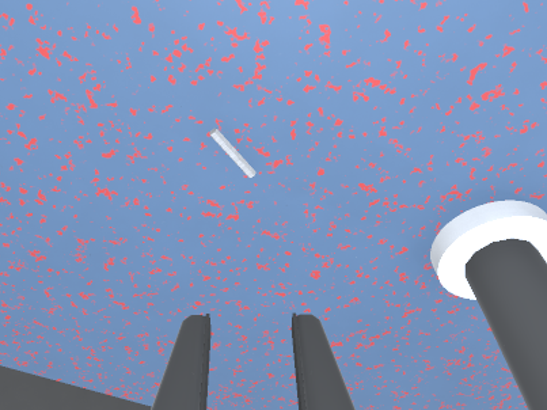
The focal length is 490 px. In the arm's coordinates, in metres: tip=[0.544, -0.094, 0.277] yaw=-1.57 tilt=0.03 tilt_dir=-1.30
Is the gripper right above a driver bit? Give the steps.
Driver bit: at (232, 152)
Going straight down, the gripper lands at: (235, 26)
Gap right in the image ≈ -0.004 m
Gap up in the image ≈ -0.081 m
Image right, in the arm's axes = (cos(yaw), sin(yaw)) = (cos(-1.57), sin(-1.57)) = (0.001, -1.000)
Image up, in the arm's axes = (-sin(yaw), cos(yaw)) = (1.000, 0.001)
Move = gap right × image right + gap up × image up = -0.004 × (0.001, -1.000) + (-0.081) × (1.000, 0.001) = (-0.081, 0.004) m
New position = tip + move = (0.544, -0.094) + (-0.081, 0.004) = (0.463, -0.090) m
Distance to move = √((-0.081)² + 0.004²) = 0.081 m
Lined up (within 0.02 m)? 0.081 ≥ 0.02, so no
